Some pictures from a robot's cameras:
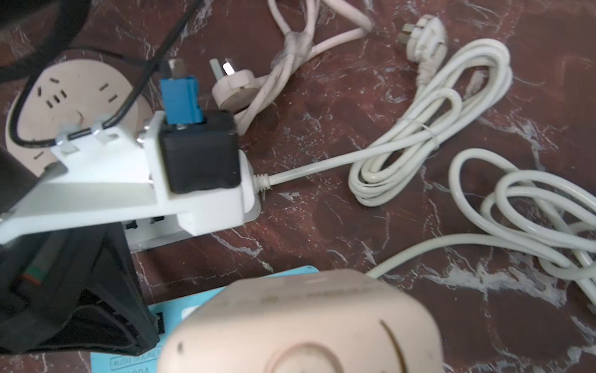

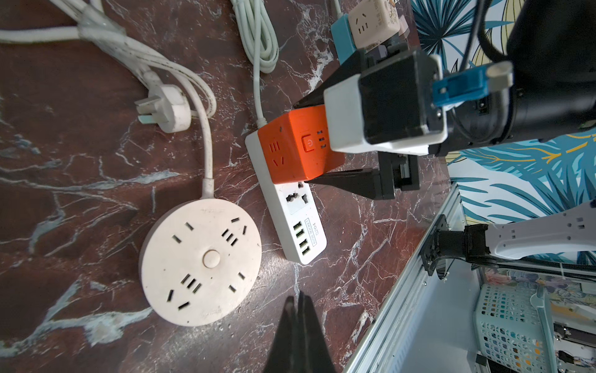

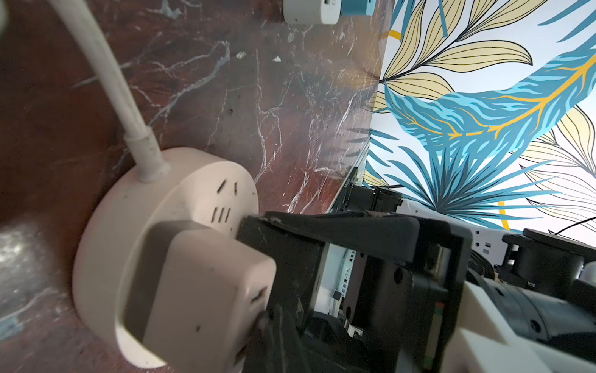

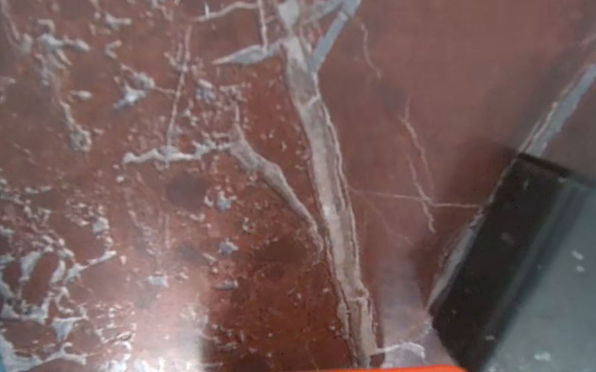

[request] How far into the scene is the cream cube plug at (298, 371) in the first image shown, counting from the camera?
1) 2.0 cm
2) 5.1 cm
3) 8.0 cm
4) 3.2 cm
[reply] 2
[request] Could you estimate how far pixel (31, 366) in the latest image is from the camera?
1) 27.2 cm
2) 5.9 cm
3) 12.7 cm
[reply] 3
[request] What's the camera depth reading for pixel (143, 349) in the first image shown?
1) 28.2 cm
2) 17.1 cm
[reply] 2
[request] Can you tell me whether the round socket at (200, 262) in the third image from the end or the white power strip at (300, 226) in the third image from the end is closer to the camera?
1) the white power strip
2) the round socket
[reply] 2
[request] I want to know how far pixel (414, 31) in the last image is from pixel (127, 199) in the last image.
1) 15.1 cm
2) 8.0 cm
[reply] 2
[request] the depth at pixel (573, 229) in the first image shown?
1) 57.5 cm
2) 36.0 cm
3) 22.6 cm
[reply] 3
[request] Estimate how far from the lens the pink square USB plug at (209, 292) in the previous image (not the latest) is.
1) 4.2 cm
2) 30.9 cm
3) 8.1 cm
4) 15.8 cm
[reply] 3
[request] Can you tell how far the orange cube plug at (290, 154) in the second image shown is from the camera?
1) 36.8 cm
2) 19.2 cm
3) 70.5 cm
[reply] 2
